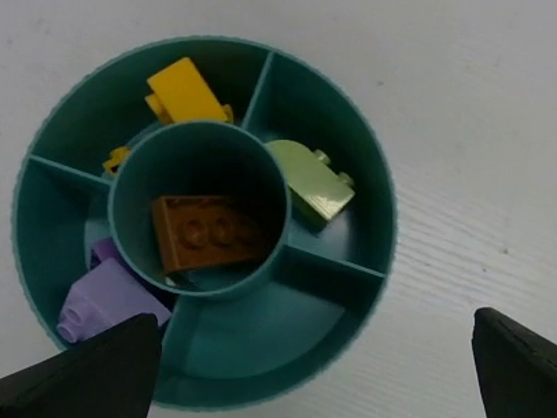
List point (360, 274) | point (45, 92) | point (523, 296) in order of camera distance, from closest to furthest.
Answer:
point (360, 274) → point (523, 296) → point (45, 92)

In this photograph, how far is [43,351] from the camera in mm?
299

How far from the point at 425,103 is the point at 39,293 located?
0.230m

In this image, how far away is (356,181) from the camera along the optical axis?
0.256 metres

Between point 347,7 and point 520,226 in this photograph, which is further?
point 347,7

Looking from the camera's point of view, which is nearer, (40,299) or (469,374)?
(40,299)

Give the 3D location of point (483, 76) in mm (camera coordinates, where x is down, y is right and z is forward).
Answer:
(-81, 125, 325)

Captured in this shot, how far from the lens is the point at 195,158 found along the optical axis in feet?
0.738

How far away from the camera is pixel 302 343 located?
273 millimetres

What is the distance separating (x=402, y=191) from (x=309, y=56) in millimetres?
96

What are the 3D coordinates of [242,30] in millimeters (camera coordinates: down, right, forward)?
(-104, -20, 330)

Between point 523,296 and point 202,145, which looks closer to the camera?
point 202,145

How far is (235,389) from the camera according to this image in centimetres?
23.8

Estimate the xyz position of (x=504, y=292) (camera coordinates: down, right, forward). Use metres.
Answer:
(0.049, 0.132, 0.303)

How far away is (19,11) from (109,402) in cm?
28.5

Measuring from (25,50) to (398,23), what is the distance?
216 mm

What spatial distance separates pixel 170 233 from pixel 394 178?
14.4 centimetres

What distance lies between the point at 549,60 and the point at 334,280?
19.9cm

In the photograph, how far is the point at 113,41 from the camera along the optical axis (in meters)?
0.328

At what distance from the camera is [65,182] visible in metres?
0.244

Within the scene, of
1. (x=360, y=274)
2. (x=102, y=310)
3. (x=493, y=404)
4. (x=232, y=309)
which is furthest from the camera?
(x=232, y=309)

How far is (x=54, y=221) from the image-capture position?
0.247 m

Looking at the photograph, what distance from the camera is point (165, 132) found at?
196 mm
